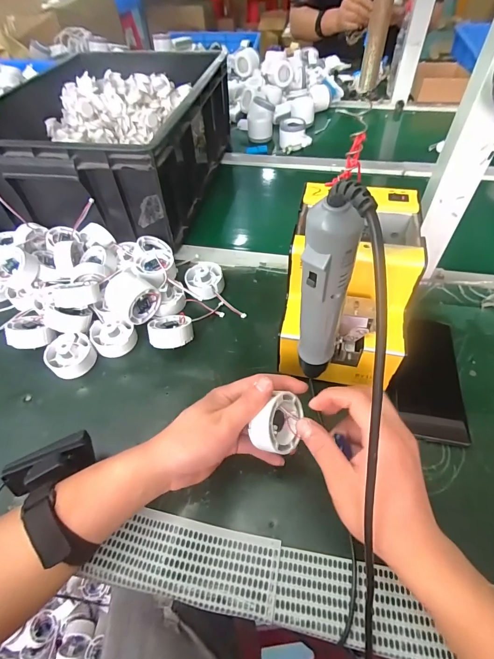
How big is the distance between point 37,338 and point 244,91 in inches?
32.29

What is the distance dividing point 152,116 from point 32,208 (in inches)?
13.13

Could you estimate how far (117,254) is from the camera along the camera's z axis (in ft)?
1.76

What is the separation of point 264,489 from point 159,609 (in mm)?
192

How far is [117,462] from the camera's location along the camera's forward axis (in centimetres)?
28.2

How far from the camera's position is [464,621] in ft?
0.73

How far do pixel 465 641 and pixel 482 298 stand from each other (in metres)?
0.38

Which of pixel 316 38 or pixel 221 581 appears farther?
pixel 316 38

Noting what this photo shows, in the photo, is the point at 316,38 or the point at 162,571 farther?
the point at 316,38

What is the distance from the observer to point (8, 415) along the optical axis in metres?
0.40

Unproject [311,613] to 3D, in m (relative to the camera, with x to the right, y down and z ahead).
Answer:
(0.051, 0.224, 0.273)

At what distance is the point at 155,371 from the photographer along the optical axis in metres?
0.43

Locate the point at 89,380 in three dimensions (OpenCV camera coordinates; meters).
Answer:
(-0.192, 0.062, 0.422)

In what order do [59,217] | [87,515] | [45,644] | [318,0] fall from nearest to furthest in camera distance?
[87,515], [59,217], [45,644], [318,0]

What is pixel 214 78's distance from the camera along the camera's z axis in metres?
0.65

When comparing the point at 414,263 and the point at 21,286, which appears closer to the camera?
the point at 414,263

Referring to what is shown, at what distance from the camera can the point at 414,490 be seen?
24.5cm

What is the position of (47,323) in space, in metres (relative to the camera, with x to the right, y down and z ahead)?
(-0.255, -0.007, 0.442)

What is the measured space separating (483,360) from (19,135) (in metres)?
0.82

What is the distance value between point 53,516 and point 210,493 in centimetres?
13.0

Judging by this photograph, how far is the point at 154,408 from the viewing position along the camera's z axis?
397mm

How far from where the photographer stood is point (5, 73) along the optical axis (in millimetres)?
847

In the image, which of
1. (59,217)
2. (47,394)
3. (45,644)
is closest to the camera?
(47,394)
